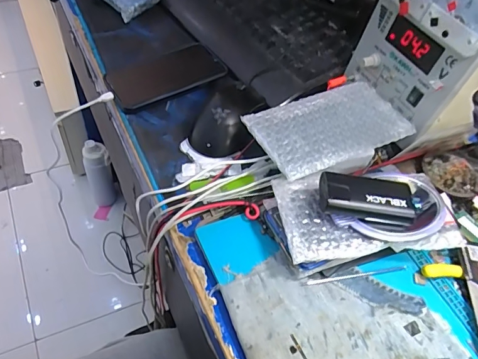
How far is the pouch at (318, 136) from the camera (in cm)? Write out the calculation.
Opposite edges: (241, 118), (415, 131)
Physical size across the line of sight ≈ 19.3 cm
Size in the image = √((415 − 241)² + (131 − 118)²) = 174 px
Focal length ≈ 390 px
Distance from the camera = focal length × physical size ÷ size in the image = 390 × 19.3 ÷ 174 = 43.3 cm
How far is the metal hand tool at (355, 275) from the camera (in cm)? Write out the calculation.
Opposite edges: (305, 283), (405, 268)
Physical size across the line of sight ≈ 9.9 cm
Size in the image = √((405 − 305)² + (283 − 268)²) = 101 px
Distance from the camera = focal length × physical size ÷ size in the image = 390 × 9.9 ÷ 101 = 38.2 cm
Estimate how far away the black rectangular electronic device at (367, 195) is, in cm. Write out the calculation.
Opposite edges: (319, 192), (415, 206)
Physical size across the line of sight ≈ 9.4 cm
Size in the image = √((415 − 319)² + (206 − 192)²) = 97 px
Distance from the camera = focal length × physical size ÷ size in the image = 390 × 9.4 ÷ 97 = 37.8 cm
